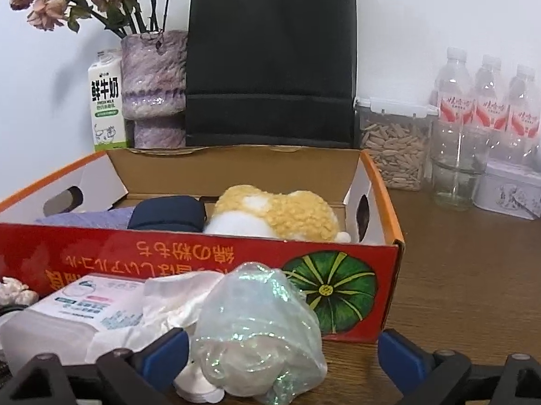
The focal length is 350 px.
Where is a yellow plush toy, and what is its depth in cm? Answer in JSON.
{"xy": [247, 210], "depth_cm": 25.3}
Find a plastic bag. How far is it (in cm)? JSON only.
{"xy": [257, 336], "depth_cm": 13.9}
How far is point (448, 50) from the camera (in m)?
0.424
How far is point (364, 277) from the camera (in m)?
0.181
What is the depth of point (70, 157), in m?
0.734
